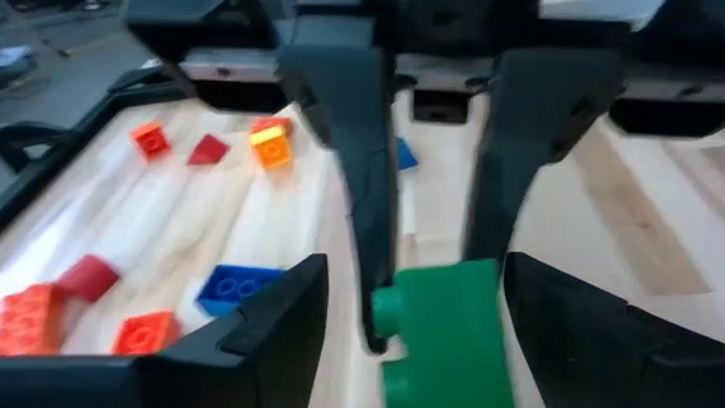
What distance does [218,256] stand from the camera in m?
0.338

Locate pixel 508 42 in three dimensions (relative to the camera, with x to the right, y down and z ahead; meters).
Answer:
(0.041, -0.046, 0.115)

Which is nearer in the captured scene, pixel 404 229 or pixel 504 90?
pixel 504 90

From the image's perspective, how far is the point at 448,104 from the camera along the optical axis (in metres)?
0.150

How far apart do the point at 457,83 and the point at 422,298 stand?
78 millimetres

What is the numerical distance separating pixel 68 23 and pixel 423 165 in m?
6.002

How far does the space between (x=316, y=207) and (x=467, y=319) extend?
29.3 cm

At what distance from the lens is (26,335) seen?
282 mm

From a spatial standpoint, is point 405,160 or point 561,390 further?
point 405,160

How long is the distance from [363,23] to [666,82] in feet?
0.281

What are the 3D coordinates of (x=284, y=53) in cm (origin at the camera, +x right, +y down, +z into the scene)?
(-2.0, -3.9, 10.7)

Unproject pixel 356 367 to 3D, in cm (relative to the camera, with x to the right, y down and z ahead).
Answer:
(-0.4, 9.7, 24.6)

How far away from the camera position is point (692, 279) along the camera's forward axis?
24.7 centimetres

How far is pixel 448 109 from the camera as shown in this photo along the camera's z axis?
152 mm

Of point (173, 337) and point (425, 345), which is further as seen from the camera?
point (173, 337)

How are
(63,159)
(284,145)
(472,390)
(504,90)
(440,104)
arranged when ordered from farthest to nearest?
(63,159), (284,145), (440,104), (504,90), (472,390)

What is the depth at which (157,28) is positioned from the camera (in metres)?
0.114

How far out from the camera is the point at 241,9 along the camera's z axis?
0.369 feet

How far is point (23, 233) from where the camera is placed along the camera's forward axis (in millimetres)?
409

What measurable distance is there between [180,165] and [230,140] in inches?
2.38

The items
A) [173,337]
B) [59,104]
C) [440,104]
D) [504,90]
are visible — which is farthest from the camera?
[59,104]

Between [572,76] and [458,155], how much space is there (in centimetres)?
29.0

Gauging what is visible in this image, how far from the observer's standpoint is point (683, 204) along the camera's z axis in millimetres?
292
